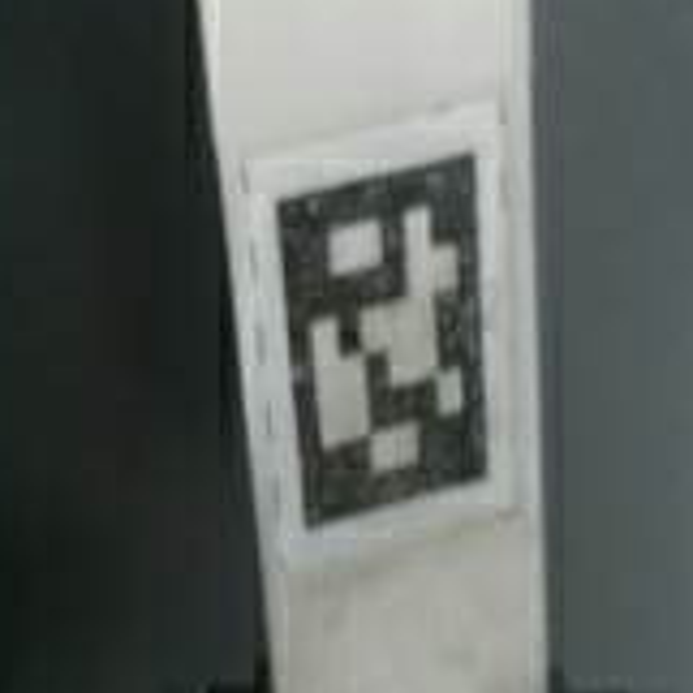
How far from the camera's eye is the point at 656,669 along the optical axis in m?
0.136

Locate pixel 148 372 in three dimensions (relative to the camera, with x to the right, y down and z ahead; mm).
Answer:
(-34, 3, 118)

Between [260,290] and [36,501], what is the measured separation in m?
0.069

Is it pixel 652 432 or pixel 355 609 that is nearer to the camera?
pixel 355 609

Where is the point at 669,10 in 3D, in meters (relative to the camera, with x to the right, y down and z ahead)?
(0.056, -0.033, 0.117)

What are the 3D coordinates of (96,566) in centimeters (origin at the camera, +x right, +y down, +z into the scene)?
(-4.4, 2.2, 12.2)

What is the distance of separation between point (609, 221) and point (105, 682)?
0.103 metres

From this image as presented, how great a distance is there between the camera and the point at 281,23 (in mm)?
66

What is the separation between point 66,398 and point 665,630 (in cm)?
11.6

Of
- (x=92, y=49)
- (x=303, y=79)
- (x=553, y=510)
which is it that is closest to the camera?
(x=303, y=79)

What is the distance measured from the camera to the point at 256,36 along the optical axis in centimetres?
6.6

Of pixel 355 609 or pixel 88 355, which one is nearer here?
pixel 355 609

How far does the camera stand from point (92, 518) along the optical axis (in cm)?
12.1

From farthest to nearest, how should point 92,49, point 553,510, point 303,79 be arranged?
point 553,510 → point 92,49 → point 303,79

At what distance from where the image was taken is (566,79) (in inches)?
4.60

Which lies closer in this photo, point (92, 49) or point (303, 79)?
point (303, 79)

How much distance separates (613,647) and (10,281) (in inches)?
4.61

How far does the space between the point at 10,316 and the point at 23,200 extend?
0.011 meters

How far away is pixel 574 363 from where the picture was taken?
0.125 m

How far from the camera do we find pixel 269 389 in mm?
71

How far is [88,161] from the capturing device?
0.111 metres

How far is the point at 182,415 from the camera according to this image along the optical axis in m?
0.119

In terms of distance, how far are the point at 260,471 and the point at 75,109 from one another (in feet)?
0.190
